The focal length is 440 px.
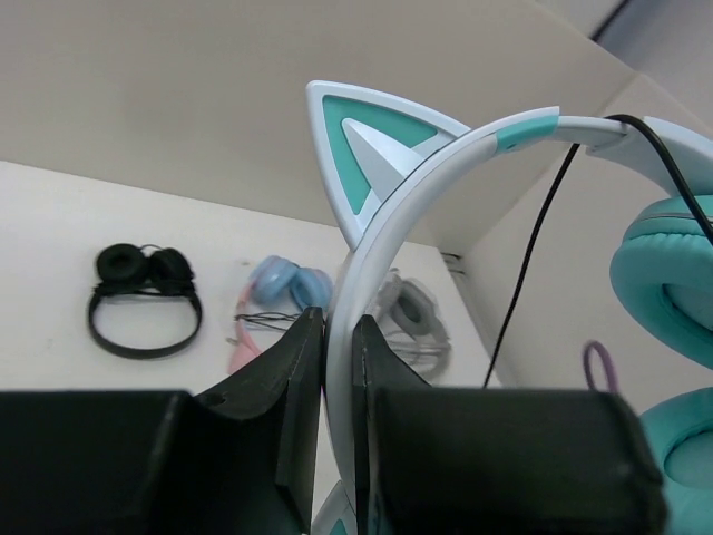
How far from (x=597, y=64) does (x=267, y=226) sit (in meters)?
0.69

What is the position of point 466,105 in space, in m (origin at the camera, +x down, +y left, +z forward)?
(-0.305, -0.201, 0.801)

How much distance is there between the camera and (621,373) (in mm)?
795

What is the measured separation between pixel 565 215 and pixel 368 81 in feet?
1.71

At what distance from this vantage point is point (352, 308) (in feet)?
0.41

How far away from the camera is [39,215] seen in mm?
647

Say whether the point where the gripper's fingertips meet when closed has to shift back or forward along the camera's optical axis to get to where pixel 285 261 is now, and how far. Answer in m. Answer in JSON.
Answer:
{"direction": "forward", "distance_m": 0.579}

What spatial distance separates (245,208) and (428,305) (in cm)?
40.6

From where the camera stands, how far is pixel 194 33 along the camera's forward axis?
1.964 feet

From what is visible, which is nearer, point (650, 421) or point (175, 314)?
point (650, 421)

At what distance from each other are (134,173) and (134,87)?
0.16 m

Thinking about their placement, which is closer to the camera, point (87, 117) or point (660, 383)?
point (87, 117)

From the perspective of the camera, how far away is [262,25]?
610 millimetres

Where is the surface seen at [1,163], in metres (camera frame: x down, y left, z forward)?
(-0.168, 0.552, 0.673)

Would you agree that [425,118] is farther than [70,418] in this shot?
Yes

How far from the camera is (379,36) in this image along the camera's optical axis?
0.66 m

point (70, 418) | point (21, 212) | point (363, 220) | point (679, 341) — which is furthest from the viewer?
point (21, 212)

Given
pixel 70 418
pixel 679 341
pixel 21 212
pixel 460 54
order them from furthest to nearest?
pixel 460 54 > pixel 21 212 > pixel 679 341 > pixel 70 418

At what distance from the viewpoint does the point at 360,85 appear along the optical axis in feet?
2.36

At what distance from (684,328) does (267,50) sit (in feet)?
2.11

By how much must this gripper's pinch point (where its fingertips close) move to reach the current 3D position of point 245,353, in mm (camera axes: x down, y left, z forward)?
(105, 158, 497)

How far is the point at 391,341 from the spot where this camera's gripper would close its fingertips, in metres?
0.69

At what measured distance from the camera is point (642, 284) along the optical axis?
0.16m

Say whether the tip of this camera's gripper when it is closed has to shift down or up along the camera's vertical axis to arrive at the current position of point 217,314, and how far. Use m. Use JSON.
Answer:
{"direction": "down", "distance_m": 0.051}

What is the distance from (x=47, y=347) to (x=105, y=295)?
3.90 inches

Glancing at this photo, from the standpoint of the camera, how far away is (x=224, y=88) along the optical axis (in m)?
0.67

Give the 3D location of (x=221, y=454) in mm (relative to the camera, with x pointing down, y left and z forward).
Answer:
(17, 12, 39)
